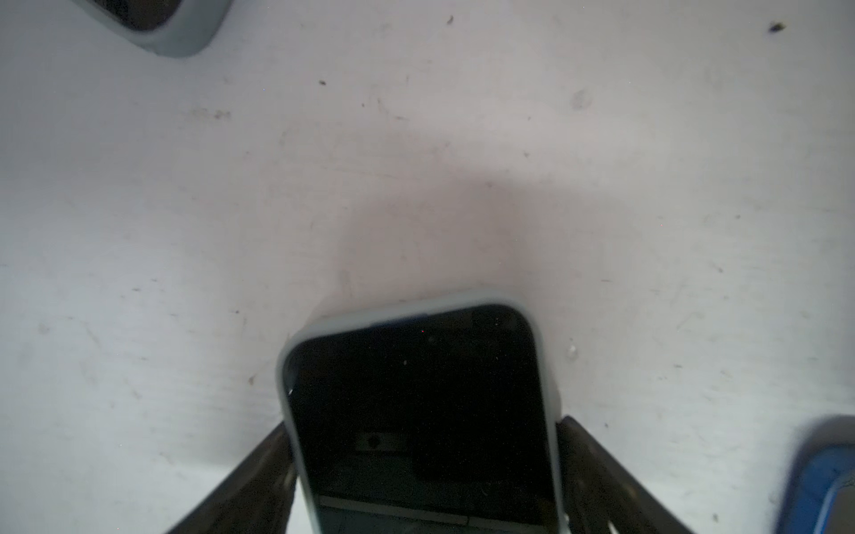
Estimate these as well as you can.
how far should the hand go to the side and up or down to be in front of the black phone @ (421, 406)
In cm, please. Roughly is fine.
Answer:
Left 0 centimeters, then up 2 centimeters
